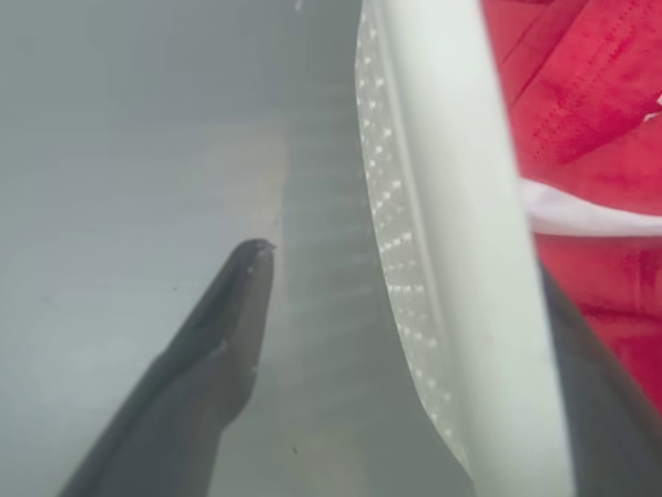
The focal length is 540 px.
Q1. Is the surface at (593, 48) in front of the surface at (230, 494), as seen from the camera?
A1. yes

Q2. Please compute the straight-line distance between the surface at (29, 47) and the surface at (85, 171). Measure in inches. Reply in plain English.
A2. Around 2.3 inches.

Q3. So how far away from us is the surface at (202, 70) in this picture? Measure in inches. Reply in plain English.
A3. Maybe 9.3 inches.

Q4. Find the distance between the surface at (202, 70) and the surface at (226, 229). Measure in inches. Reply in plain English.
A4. Looks like 2.8 inches.

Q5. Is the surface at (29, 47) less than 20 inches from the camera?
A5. yes

